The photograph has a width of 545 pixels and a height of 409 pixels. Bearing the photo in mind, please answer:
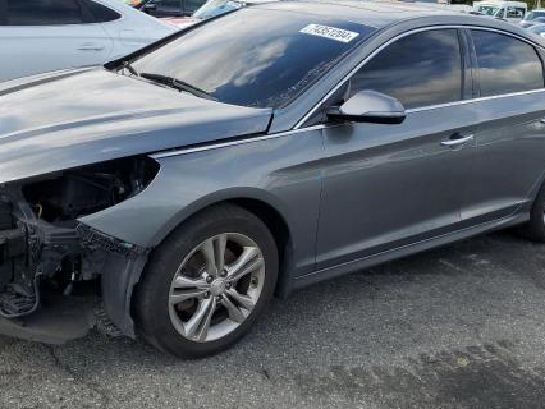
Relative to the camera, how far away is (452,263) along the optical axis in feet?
15.1

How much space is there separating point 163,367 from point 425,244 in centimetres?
176

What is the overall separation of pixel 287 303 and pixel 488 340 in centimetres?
110

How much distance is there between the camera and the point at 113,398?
112 inches

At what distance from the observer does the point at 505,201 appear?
4.49m

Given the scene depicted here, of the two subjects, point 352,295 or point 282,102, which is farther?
point 352,295

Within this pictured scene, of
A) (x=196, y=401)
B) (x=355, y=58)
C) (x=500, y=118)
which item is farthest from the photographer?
(x=500, y=118)

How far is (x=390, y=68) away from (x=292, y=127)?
816 millimetres

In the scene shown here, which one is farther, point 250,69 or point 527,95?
point 527,95

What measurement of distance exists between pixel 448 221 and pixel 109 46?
4337mm

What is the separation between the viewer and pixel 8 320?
2.82 meters

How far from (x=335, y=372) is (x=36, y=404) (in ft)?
4.35

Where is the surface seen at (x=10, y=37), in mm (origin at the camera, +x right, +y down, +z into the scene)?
(-2470, -1576, 6300)

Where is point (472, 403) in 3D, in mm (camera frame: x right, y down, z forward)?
(900, 893, 3074)

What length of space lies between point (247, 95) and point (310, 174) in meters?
0.54

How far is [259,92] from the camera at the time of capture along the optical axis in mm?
3430

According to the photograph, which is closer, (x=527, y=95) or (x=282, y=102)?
(x=282, y=102)

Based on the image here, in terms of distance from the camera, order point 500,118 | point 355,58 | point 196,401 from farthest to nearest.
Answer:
point 500,118, point 355,58, point 196,401

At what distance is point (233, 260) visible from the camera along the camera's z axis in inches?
126

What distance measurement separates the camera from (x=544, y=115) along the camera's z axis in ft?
14.9

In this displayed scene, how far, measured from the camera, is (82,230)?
269 centimetres

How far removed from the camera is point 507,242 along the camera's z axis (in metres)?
5.10

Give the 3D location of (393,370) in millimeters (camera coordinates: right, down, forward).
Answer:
(579, 793, 3270)
